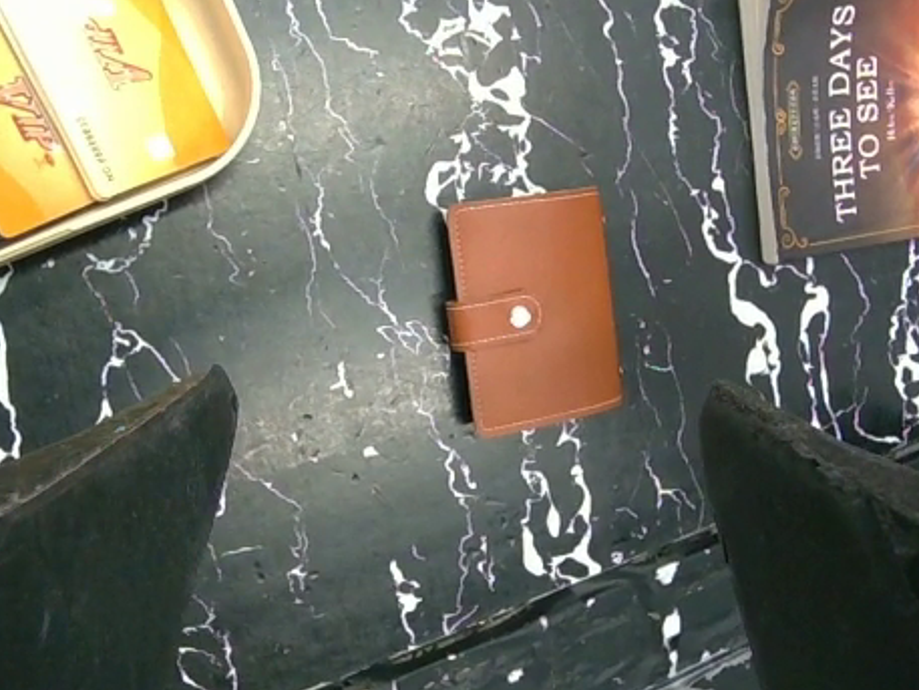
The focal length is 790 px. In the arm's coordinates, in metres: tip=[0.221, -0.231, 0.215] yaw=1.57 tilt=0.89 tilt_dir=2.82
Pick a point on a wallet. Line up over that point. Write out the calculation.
Wallet: pixel (529, 318)
Going straight down, the gripper lands at: (299, 319)
Offset right in the picture ~ 0.097 m
Offset up in the picture ~ -0.001 m
Picture right, in the arm's axes = (cos(yaw), sin(yaw)) = (cos(1.57), sin(1.57)) = (0.001, 1.000)
Picture up, in the arm's axes = (-sin(yaw), cos(yaw)) = (-1.000, 0.001)
Move = offset right * picture right + offset up * picture up = 0.097 * (0.001, 1.000) + (-0.001) * (-1.000, 0.001) = (0.001, 0.097) m
New position = tip + move = (0.221, -0.231) + (0.001, 0.097) = (0.222, -0.134) m
Length of the move = sqrt(0.001**2 + 0.097**2) = 0.097 m
Lined up before moving (within 0.02 m)? 0.097 >= 0.02, so no
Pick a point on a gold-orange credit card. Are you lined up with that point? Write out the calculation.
Gold-orange credit card: pixel (81, 17)
Going straight down, the gripper lands at: (299, 319)
Offset right in the picture ~ -0.081 m
Offset up in the picture ~ 0.113 m
Picture right, in the arm's axes = (cos(yaw), sin(yaw)) = (cos(1.57), sin(1.57)) = (0.001, 1.000)
Picture up, in the arm's axes = (-sin(yaw), cos(yaw)) = (-1.000, 0.001)
Move = offset right * picture right + offset up * picture up = -0.081 * (0.001, 1.000) + 0.113 * (-1.000, 0.001) = (-0.113, -0.081) m
New position = tip + move = (0.221, -0.231) + (-0.113, -0.081) = (0.108, -0.312) m
Length of the move = sqrt((-0.113)**2 + (-0.081)**2) = 0.139 m
Lined up (within 0.02 m)? 0.139 >= 0.02, so no
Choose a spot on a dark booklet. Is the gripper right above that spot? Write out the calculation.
Dark booklet: pixel (895, 83)
Going straight down, the gripper lands at: (299, 319)
Offset right in the picture ~ 0.317 m
Offset up in the picture ~ 0.122 m
Picture right, in the arm's axes = (cos(yaw), sin(yaw)) = (cos(1.57), sin(1.57)) = (0.001, 1.000)
Picture up, in the arm's axes = (-sin(yaw), cos(yaw)) = (-1.000, 0.001)
Move = offset right * picture right + offset up * picture up = 0.317 * (0.001, 1.000) + 0.122 * (-1.000, 0.001) = (-0.122, 0.317) m
New position = tip + move = (0.221, -0.231) + (-0.122, 0.317) = (0.099, 0.086) m
Length of the move = sqrt((-0.122)**2 + 0.317**2) = 0.340 m
Lined up (within 0.02 m)? 0.340 >= 0.02, so no
